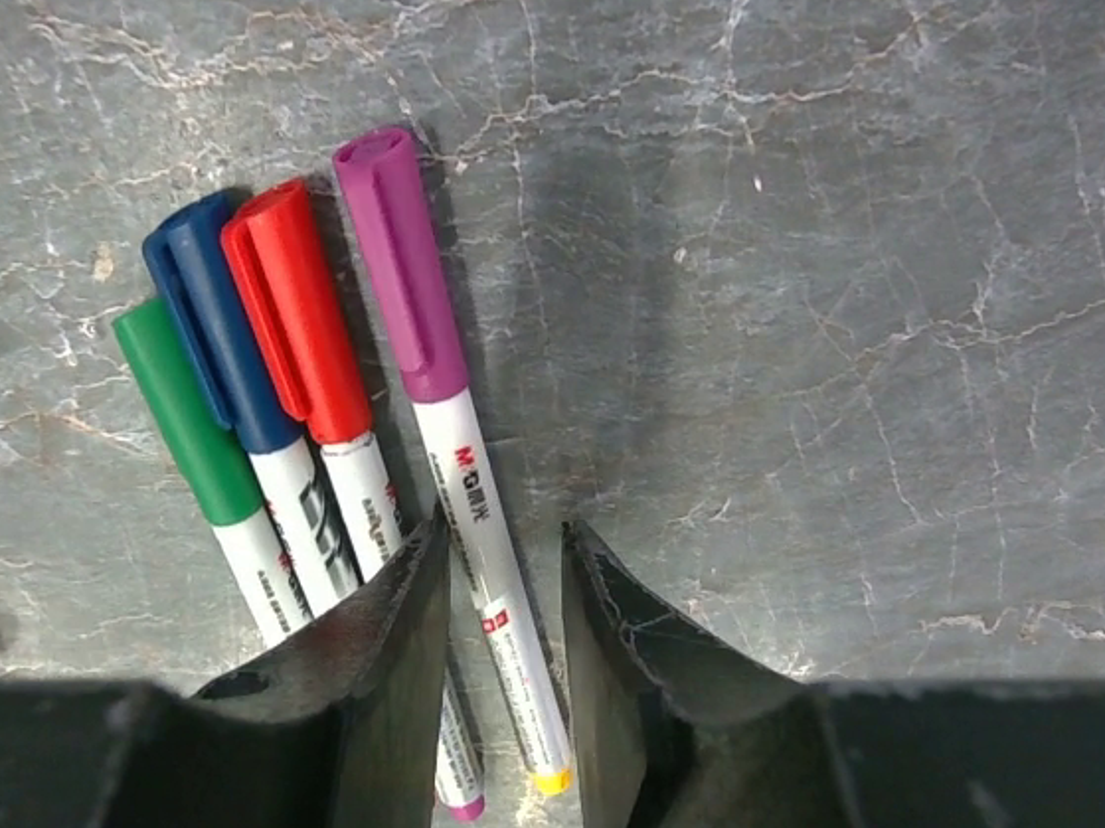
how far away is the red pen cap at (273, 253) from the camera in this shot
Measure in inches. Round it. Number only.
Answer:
5
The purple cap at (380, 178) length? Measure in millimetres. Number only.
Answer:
42
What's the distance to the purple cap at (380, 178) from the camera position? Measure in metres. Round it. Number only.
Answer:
0.11
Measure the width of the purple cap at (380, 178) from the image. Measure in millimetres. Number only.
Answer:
11
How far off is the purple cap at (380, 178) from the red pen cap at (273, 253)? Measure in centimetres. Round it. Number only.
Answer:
2
